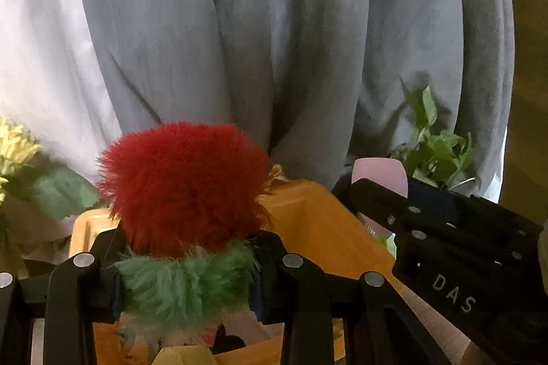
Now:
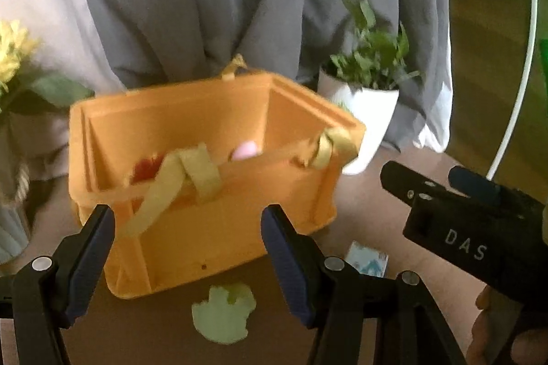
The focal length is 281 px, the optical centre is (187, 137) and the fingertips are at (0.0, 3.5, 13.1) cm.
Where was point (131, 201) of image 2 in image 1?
out of view
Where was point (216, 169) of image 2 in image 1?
[216, 364]
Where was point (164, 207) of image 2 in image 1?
out of view
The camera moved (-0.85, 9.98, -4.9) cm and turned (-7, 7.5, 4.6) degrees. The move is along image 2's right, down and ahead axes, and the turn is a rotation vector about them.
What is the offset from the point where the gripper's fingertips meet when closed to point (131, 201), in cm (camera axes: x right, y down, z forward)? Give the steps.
In image 1: out of view, so can't triangulate
Depth by eye ≈ 18.1 cm
Right of the camera = (x − centre x) × depth ÷ focal length = (131 − 187) × 18.1 ÷ 281 = -3.6 cm
Down from the camera = (y − centre y) × depth ÷ focal length = (201 − 137) × 18.1 ÷ 281 = 4.1 cm
From the fingertips = (right, down, depth) − fingertips = (-3.6, 4.1, 18.1) − (0.0, 3.5, 13.1) = (-3.6, 0.6, 5.0) cm
Between the fingers? no
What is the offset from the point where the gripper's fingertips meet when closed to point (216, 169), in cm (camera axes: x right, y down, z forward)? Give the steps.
In image 1: (216, 364)
Lens distortion: too large to triangulate
Depth by eye ≈ 19.6 cm
Right of the camera = (x − centre x) × depth ÷ focal length = (216 − 187) × 19.6 ÷ 281 = 2.0 cm
Down from the camera = (y − centre y) × depth ÷ focal length = (169 − 137) × 19.6 ÷ 281 = 2.2 cm
From the fingertips = (right, down, depth) − fingertips = (2.0, 2.2, 19.6) − (0.0, 3.5, 13.1) = (2.0, -1.3, 6.5) cm
Between the fingers? no
